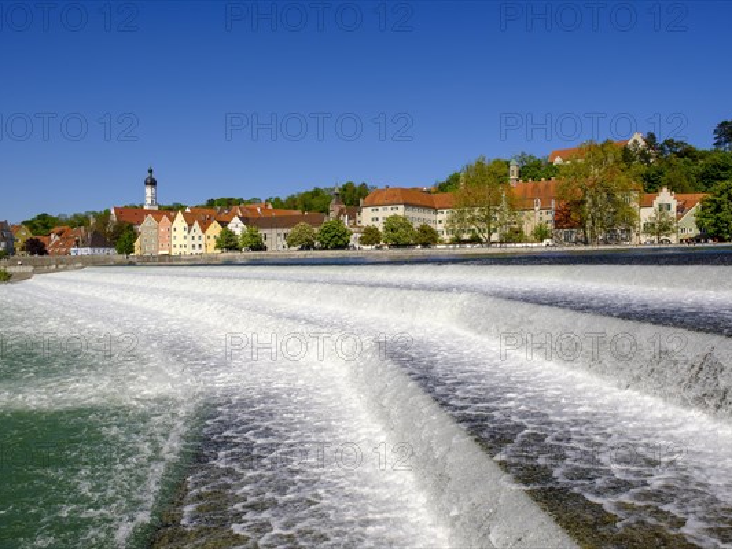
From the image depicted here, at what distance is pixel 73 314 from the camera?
2147 cm

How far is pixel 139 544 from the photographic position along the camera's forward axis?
15.8 ft

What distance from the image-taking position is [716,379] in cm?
686

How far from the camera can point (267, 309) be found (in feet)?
57.8

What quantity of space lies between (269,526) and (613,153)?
206 ft

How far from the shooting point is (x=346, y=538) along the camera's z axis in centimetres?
471

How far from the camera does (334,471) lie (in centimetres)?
613

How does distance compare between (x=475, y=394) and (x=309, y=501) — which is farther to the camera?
(x=475, y=394)

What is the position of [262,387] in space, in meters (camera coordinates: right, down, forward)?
(-1.64, 1.81, 9.81)

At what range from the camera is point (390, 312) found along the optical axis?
49.5 ft

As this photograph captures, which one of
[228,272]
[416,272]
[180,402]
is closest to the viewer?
[180,402]

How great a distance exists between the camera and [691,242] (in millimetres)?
77168

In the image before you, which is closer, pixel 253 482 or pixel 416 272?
pixel 253 482

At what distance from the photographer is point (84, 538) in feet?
16.4

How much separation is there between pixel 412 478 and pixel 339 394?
3433 mm

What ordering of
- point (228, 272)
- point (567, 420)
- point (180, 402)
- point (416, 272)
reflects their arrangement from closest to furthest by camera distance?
point (567, 420), point (180, 402), point (416, 272), point (228, 272)

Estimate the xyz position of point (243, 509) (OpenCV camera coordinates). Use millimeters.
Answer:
(-1051, 2025, 5286)

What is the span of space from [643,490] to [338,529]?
8.16 feet

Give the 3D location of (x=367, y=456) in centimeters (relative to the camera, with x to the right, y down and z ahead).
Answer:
(1, 192, 651)

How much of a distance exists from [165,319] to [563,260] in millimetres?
19265

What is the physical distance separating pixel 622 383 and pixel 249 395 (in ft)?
17.3

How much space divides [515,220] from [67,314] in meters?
59.0
